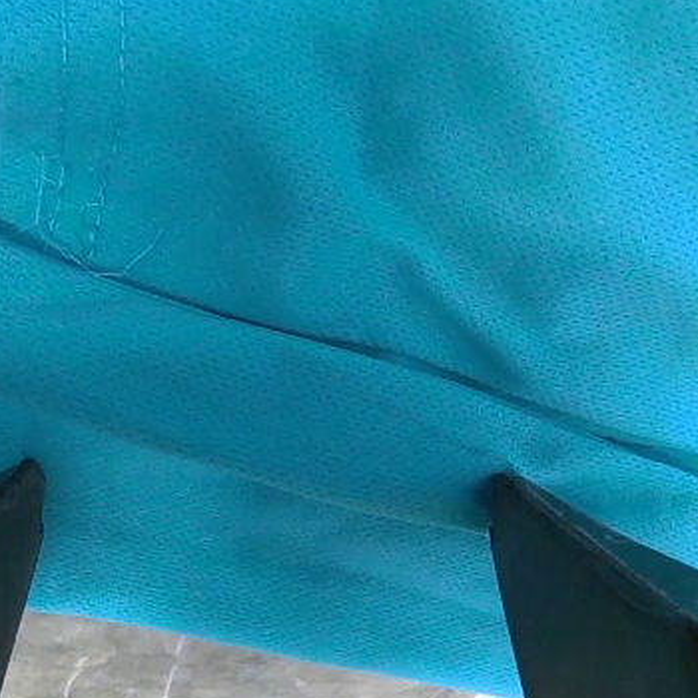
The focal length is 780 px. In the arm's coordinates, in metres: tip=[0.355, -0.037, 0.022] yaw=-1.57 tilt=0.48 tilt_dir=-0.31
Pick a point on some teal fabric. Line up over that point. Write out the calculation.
Teal fabric: pixel (288, 226)
Spot straight below the gripper: (264, 484)
Gap right in the picture ≈ 0.005 m
Gap up in the picture ≈ 0.049 m
Picture right, in the arm's axes = (cos(yaw), sin(yaw)) = (cos(-1.57), sin(-1.57)) = (0.001, -1.000)
Picture up, in the arm's axes = (-sin(yaw), cos(yaw)) = (1.000, 0.001)
Move = gap right * picture right + gap up * picture up = 0.005 * (0.001, -1.000) + 0.049 * (1.000, 0.001) = (0.049, -0.005) m
New position = tip + move = (0.355, -0.037) + (0.049, -0.005) = (0.404, -0.042) m
Length of the move = sqrt(0.049^2 + (-0.005)^2) = 0.049 m
Already lined up (within 0.02 m)? 0.049 >= 0.02, so no
